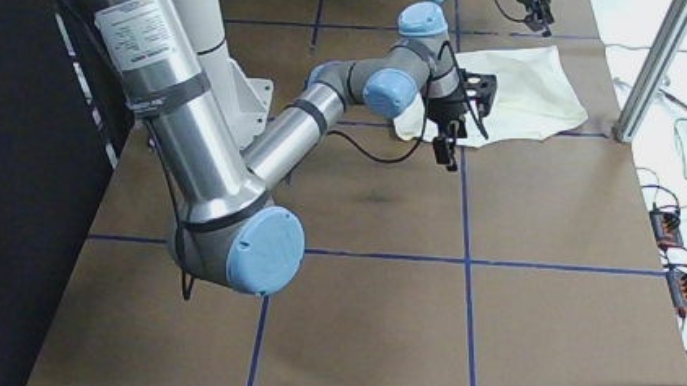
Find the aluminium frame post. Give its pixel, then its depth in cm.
(674, 30), 119.0 cm
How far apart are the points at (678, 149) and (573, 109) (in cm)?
33.4
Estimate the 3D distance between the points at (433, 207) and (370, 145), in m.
0.243
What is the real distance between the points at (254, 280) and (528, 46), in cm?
125.7
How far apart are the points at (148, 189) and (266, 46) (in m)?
0.570
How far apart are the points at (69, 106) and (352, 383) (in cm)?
80.8
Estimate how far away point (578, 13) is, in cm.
176.2
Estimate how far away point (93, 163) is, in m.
1.370
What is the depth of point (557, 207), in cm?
132.0
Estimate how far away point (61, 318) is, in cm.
115.5
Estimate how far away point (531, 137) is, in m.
1.444
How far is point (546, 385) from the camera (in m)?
1.083
